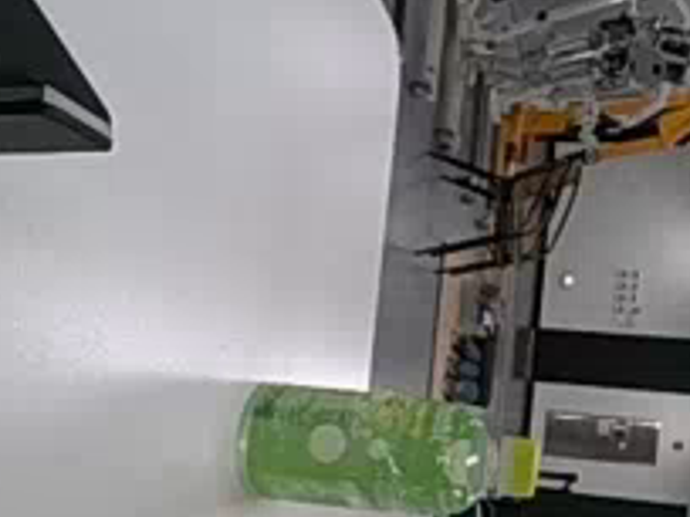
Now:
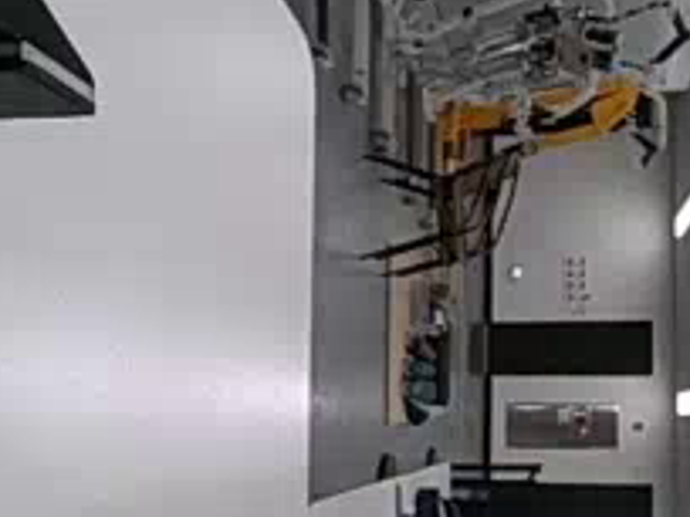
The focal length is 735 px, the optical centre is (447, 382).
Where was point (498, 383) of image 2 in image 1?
[540, 389]
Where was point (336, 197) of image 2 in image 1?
[399, 193]
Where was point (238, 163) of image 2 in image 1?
[324, 151]
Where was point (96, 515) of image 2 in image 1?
[174, 474]
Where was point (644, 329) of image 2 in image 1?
out of view
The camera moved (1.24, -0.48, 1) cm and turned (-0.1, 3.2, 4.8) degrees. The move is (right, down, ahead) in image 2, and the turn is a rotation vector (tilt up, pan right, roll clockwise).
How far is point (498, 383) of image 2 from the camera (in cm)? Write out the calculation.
In image 1: (540, 389)
Lens distortion: small
Without the rotation = (540, 389) rotated by (0.1, -3.2, -4.8) degrees = (499, 382)
Disparity in x = 499 - 498 = 1 px, too small to triangulate
Depth by eye ≈ 1122.9 cm
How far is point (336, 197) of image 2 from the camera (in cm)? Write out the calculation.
In image 1: (399, 193)
Lens distortion: small
Without the rotation = (399, 193) rotated by (0.1, -3.2, -4.8) degrees = (342, 197)
Disparity in x = 342 - 336 = 6 px, too small to triangulate
Depth by eye ≈ 370.8 cm
